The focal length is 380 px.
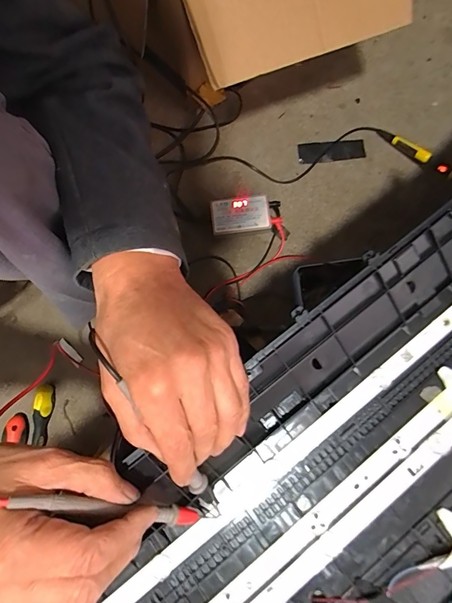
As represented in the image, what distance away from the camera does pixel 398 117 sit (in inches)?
25.34

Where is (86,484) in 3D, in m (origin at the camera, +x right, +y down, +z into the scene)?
(-0.088, 0.115, 0.254)

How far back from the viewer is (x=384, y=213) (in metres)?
0.64

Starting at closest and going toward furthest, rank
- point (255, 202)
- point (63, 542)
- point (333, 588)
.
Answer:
point (63, 542) < point (333, 588) < point (255, 202)

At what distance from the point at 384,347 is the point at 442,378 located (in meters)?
0.05

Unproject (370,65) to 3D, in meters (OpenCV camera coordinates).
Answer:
(0.265, -0.433, 0.654)

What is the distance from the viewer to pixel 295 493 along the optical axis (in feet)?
1.02

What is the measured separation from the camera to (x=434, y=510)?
304 millimetres

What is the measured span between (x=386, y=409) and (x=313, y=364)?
75 millimetres

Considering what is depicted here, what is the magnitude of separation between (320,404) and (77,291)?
219 millimetres

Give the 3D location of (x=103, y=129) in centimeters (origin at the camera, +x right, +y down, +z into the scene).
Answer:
(-9.3, -13.2, 28.3)

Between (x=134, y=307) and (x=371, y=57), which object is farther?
(x=371, y=57)

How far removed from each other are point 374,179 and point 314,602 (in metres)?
0.58

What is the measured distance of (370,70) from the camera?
2.138 feet

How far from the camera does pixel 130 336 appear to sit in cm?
23.5

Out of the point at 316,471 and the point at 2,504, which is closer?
the point at 2,504

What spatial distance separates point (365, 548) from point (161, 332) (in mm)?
232

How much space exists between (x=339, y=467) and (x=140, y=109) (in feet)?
1.11

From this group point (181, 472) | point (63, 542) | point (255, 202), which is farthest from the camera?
point (255, 202)

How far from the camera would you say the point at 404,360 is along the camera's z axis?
0.32 metres

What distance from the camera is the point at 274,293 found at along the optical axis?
0.61 m

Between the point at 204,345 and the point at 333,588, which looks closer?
the point at 204,345

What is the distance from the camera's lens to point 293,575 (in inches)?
11.78
